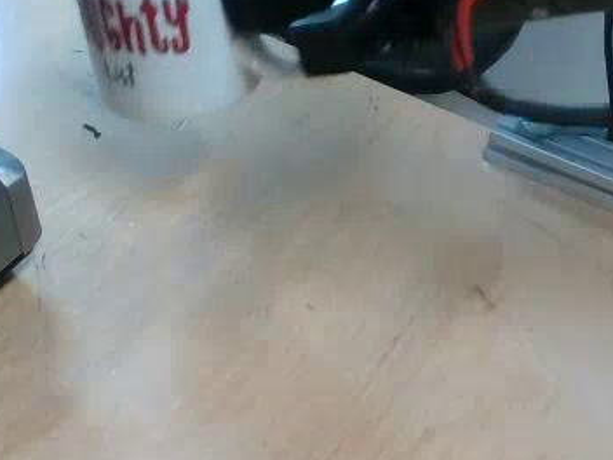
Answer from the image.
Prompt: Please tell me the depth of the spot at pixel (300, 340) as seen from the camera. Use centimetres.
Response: 49.0

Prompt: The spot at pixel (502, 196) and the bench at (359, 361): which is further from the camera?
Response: spot at pixel (502, 196)

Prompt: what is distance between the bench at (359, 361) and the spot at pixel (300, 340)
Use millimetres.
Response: 29

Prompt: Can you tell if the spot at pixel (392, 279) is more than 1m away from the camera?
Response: No.

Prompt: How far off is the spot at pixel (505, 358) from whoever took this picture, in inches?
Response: 20.0

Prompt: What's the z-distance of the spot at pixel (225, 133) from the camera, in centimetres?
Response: 60.1

